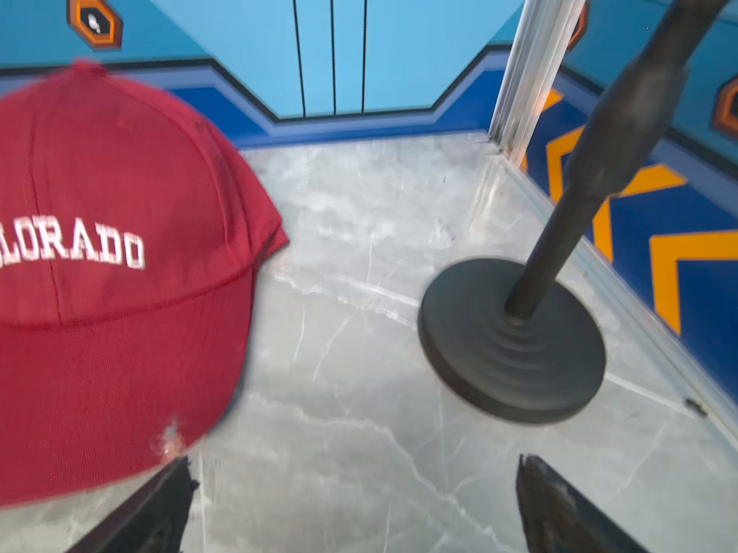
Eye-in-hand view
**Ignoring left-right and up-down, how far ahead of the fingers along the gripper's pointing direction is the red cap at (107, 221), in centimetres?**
In the gripper's forward direction, the gap from the tips to the red cap at (107, 221) measures 10.2 cm.

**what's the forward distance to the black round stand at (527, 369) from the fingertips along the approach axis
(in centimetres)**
Only counting the approach direction, the black round stand at (527, 369) is forward of the fingertip plane by 9.0 cm.

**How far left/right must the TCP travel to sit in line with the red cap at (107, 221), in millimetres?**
I need to move sideways to line up with the red cap at (107, 221), and the move is 128 mm to the left.

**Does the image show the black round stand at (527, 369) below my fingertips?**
No.

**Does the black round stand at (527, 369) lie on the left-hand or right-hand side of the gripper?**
Measured against the claw, the black round stand at (527, 369) lies right.

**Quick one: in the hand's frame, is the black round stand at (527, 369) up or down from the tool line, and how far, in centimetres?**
For the arm to point straight at the black round stand at (527, 369), its up/down shift in the end effector's frame is 3.7 cm down.

